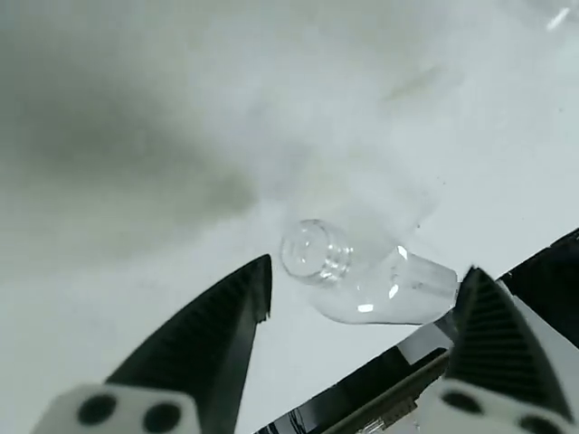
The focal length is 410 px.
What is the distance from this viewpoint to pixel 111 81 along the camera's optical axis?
0.291 feet

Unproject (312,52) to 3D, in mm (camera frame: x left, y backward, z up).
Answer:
(-4, -108, 44)

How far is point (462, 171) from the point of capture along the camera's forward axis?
214 mm

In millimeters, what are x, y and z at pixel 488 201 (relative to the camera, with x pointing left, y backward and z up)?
(-127, -273, 11)

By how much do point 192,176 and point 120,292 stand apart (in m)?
0.054

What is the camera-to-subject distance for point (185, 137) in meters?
0.108

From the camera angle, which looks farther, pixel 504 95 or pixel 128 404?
pixel 504 95

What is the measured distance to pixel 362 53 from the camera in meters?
0.117

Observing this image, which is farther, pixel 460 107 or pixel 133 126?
pixel 460 107

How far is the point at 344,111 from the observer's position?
5.18 inches

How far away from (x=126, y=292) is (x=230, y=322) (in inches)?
2.28

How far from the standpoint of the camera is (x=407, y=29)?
0.119 metres

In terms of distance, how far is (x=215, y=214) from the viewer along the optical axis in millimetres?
137

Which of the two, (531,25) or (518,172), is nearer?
(531,25)

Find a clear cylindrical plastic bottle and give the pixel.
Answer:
(372, 286)

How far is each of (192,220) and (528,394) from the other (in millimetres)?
101

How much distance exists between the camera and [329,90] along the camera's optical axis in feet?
0.400

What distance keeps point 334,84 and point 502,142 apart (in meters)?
0.134
